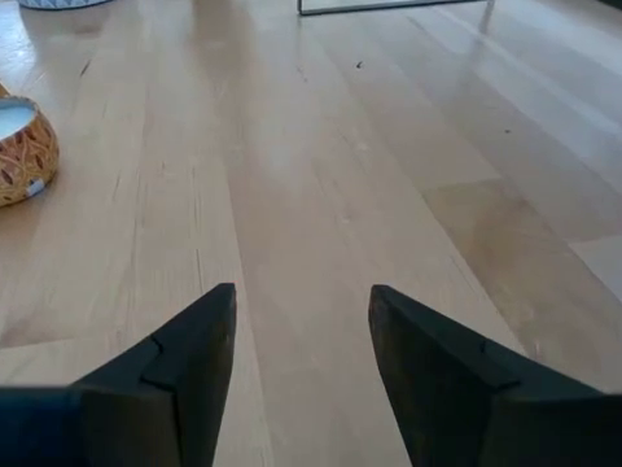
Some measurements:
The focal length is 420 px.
Prompt: Hey, which is nearer the camera, the spot at pixel (385, 160) or the spot at pixel (26, 236)?
Response: the spot at pixel (26, 236)

Prompt: Which is the far one, the spot at pixel (469, 177) or the spot at pixel (46, 283)?
Response: the spot at pixel (469, 177)

Prompt: What is the true 3D distance from the spot at pixel (469, 177) to the spot at pixel (478, 217)? Report lengths in m.
Response: around 0.031 m

Prompt: How far into the scene is the spot at pixel (144, 317), counting from the camera? Report lengths in m.
Response: around 0.158 m

Prompt: Any idea how far the spot at pixel (26, 236) is from the spot at pixel (385, 160)? Report lengths in m.
Response: around 0.185 m

